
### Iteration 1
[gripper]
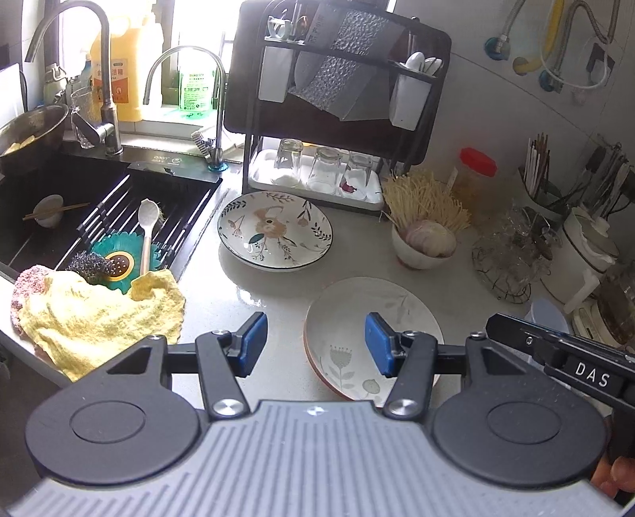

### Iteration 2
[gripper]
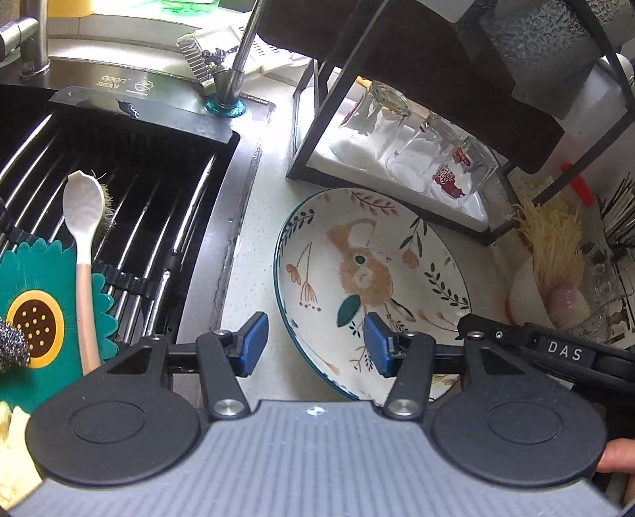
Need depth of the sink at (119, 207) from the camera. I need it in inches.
10.5
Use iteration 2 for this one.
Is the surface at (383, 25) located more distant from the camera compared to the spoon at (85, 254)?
No
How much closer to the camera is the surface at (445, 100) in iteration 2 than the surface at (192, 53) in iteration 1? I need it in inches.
12.0
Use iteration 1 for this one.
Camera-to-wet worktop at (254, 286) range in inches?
16.7
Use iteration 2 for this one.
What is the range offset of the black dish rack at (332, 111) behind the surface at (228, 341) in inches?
4.3
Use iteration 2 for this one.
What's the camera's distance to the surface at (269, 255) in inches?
9.0
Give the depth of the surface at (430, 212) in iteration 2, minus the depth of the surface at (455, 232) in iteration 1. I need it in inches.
-6.2
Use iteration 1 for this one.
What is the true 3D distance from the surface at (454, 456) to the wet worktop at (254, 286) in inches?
15.7
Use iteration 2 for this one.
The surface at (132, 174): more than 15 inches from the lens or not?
No
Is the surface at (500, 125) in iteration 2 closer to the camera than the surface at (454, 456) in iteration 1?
No
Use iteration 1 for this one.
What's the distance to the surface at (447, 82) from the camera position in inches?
20.6
